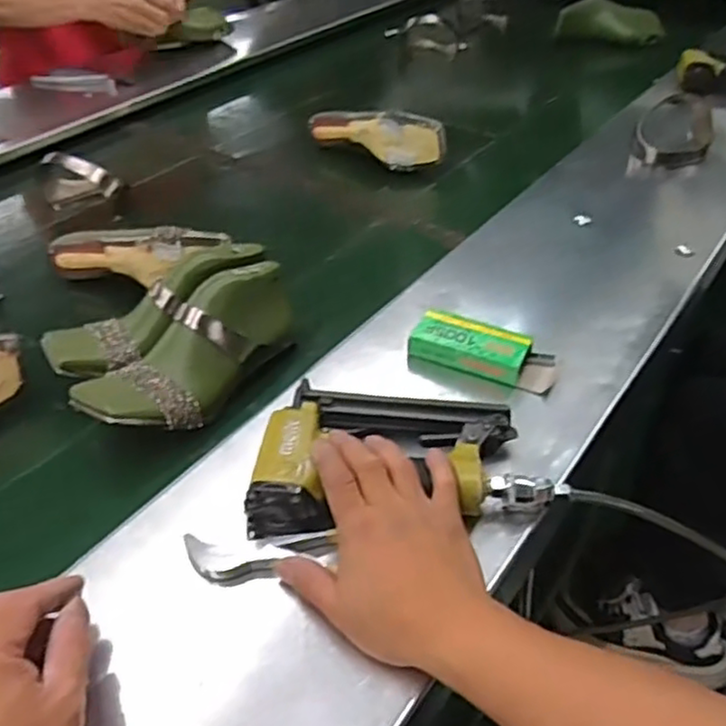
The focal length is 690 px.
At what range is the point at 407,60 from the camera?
5.021 ft

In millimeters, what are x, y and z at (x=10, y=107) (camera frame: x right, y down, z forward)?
(-753, -545, 1474)

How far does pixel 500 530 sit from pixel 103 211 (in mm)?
706

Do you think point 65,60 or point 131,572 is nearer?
point 131,572

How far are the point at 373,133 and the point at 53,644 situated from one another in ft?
2.749

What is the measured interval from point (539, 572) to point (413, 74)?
1.141 m

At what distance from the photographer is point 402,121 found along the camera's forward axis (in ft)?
3.292

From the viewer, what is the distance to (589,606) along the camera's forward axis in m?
1.155

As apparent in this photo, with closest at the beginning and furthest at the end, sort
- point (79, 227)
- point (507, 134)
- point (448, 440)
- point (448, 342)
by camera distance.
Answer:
point (448, 440) < point (448, 342) < point (79, 227) < point (507, 134)

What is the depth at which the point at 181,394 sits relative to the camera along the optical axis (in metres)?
0.605

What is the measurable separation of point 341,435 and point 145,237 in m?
0.375

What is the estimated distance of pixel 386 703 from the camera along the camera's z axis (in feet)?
1.358

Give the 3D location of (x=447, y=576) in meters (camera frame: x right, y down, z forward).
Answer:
(0.052, 0.131, 0.423)

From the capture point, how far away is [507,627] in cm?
38.9

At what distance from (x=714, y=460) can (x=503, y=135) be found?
1384 millimetres

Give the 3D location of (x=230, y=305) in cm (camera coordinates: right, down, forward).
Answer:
(-12.6, -5.5, 65.6)

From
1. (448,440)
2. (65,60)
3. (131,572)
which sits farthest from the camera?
(65,60)

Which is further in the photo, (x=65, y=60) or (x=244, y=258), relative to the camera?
(x=65, y=60)

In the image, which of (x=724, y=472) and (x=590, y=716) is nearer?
(x=590, y=716)

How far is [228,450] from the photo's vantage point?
1.872ft

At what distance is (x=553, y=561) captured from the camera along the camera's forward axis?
3.069 feet

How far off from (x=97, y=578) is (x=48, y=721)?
129mm

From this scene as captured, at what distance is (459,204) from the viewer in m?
2.116
